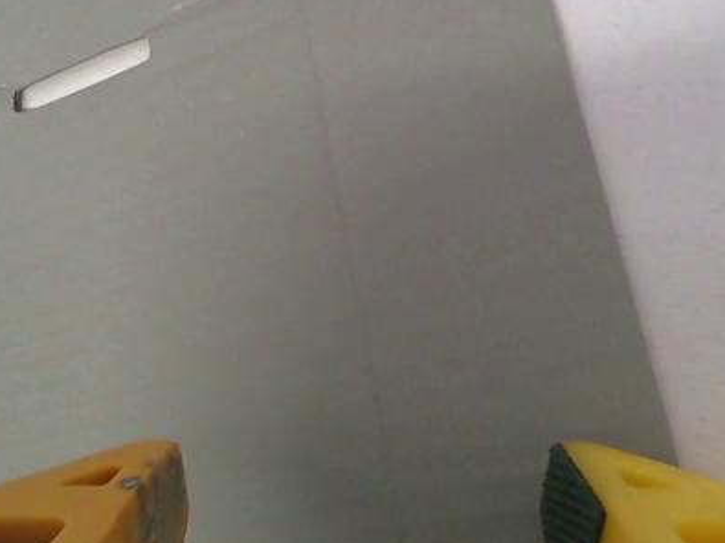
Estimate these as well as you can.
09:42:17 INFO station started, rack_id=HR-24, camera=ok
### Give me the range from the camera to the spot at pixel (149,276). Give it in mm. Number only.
127

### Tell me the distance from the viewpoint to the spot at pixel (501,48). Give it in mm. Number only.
104

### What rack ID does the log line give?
The rack ID is HR-24.

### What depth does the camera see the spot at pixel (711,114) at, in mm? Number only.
95

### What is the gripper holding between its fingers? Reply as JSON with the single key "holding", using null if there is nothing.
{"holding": null}

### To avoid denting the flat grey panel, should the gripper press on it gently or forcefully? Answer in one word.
Gently

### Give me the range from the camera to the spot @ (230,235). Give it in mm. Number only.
121

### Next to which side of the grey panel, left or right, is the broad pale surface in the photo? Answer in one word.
Right

